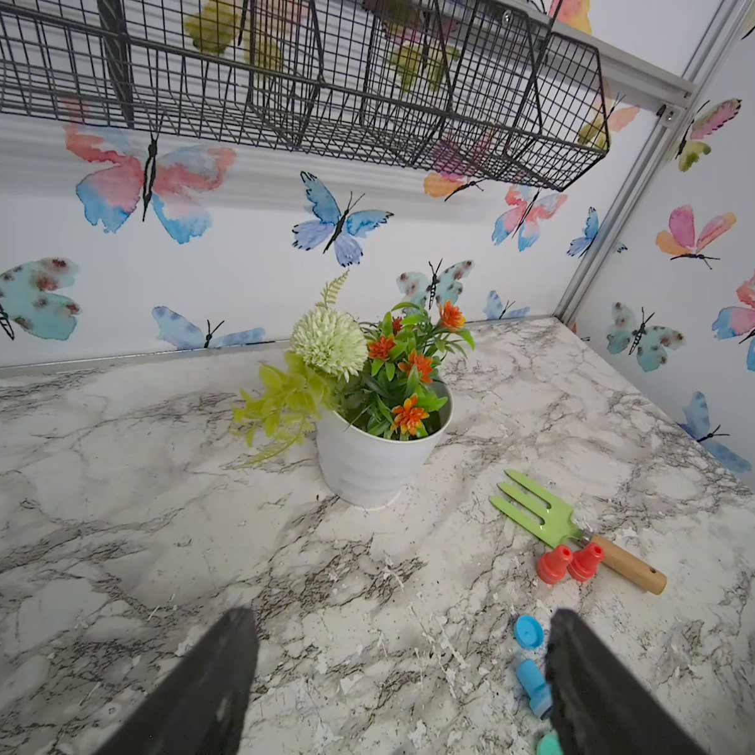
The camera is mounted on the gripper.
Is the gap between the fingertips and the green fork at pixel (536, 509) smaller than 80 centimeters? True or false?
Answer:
true
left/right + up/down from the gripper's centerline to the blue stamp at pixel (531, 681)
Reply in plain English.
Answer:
11.1 centimeters right and 27.1 centimeters down to line up with the blue stamp at pixel (531, 681).
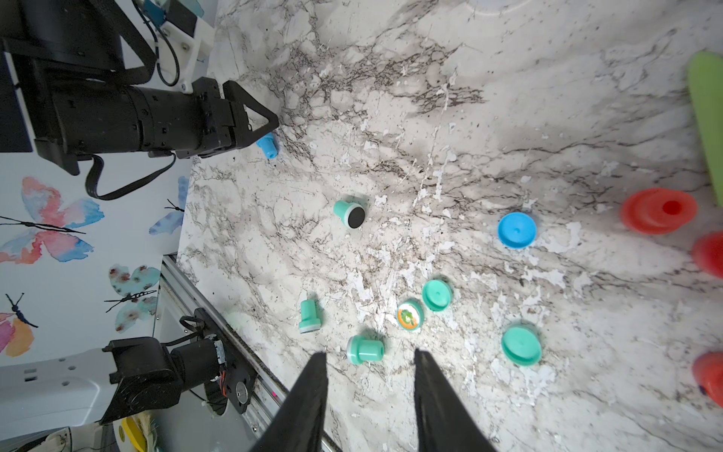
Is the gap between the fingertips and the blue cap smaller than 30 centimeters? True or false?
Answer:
true
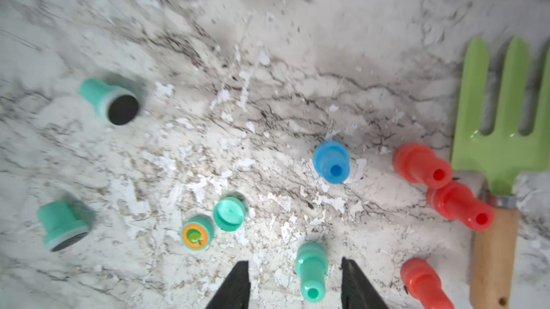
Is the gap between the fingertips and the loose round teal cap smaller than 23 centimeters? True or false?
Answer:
true
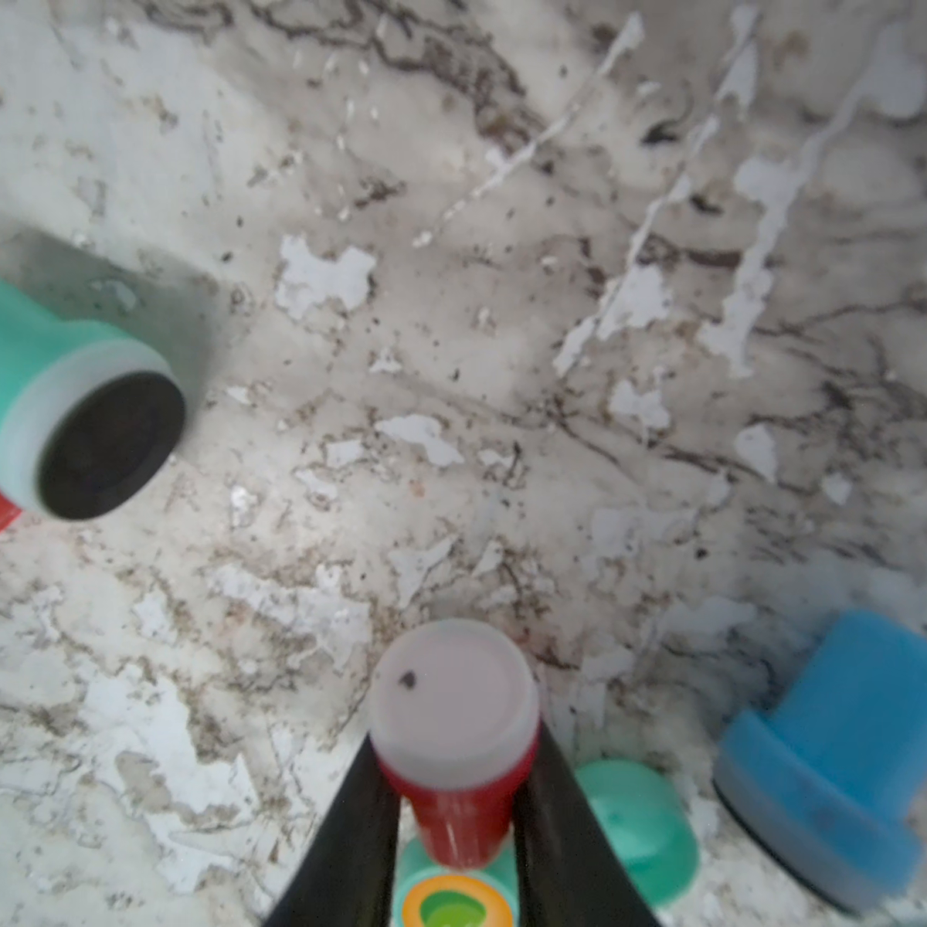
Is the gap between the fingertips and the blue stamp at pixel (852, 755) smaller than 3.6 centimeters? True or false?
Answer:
false
